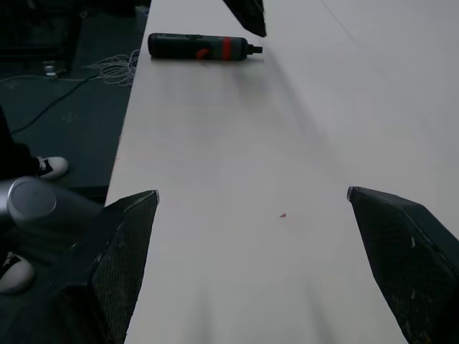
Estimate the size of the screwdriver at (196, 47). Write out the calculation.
Real size ≈ 16.9 cm
Endpoints: (147, 45), (261, 50)
Apparent size = √((261 - 147)² + (50 - 45)²) = 114 px
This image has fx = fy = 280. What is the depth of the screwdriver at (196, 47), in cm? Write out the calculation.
Distance from the camera = focal length × real size / apparent size = 280 × 16.9 / 114 = 41.5 cm
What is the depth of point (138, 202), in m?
0.09
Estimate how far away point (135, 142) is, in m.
0.31
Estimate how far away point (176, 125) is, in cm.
33.5
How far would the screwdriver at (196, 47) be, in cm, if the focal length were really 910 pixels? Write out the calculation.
Distance from the camera = focal length × real size / apparent size = 910 × 16.9 / 114 = 134.9 cm
